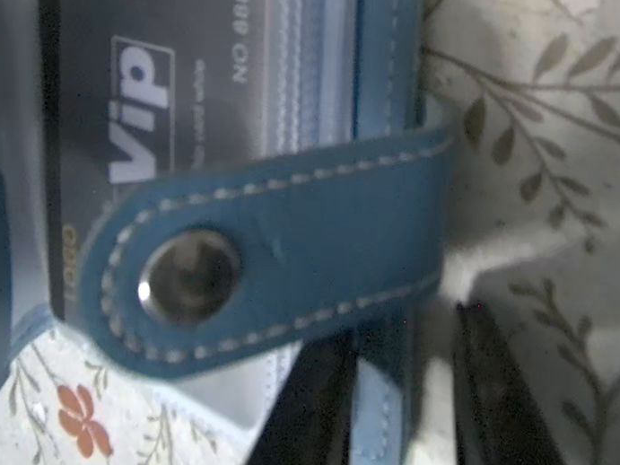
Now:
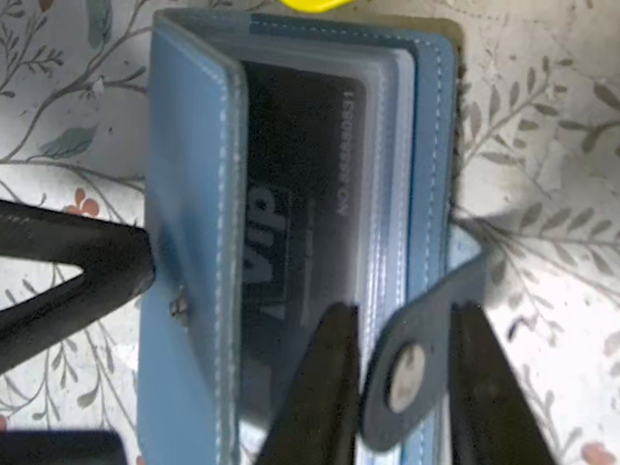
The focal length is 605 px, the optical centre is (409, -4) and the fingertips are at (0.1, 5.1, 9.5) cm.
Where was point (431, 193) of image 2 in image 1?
[391, 40]
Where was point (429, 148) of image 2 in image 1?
out of view
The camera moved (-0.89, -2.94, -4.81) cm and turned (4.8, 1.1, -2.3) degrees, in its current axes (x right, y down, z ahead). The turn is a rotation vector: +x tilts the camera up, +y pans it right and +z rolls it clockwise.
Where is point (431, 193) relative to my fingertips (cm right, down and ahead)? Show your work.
Match in image 1: (391, 40)
Lens distortion: small, but non-square pixels can throw off triangulation
Estimated depth ≈ 13.2 cm
Right of the camera ≈ 0.5 cm
Down from the camera ≈ 4.0 cm
Offset = (right, down, depth) − fingertips = (0.5, 4.0, 13.2) − (0.1, 5.1, 9.5) = (0.4, -1.1, 3.7) cm
Would the fingertips close on that exact spot? no
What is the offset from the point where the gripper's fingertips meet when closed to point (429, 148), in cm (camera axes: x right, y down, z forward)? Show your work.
Match in image 1: out of view, so can't triangulate
Estimated depth ≈ 13.3 cm
Right of the camera ≈ 0.4 cm
Down from the camera ≈ 3.1 cm
Offset = (right, down, depth) − fingertips = (0.4, 3.1, 13.3) − (0.1, 5.1, 9.5) = (0.3, -2.0, 3.8) cm
Would the fingertips close on that exact spot? no
